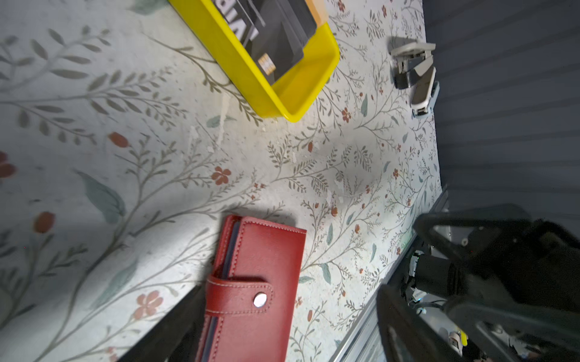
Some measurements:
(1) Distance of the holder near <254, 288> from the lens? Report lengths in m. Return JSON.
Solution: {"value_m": 0.144}
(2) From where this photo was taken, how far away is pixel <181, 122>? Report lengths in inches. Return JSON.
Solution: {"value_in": 5.4}
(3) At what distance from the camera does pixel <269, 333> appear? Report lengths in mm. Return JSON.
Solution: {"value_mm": 155}
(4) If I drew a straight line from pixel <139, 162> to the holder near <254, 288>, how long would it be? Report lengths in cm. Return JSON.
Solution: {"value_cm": 10.7}
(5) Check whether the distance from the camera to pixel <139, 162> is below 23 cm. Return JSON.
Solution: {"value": true}
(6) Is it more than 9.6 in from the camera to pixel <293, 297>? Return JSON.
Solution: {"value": false}
